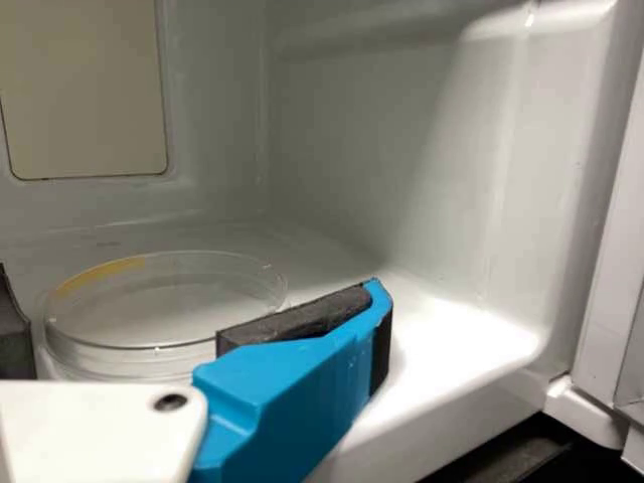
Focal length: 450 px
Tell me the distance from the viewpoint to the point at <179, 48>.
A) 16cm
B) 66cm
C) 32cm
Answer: C
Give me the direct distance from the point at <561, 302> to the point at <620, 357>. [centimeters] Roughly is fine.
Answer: 3cm
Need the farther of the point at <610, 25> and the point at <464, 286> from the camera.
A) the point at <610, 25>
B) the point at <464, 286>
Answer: B
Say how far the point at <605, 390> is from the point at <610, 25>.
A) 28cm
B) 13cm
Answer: B
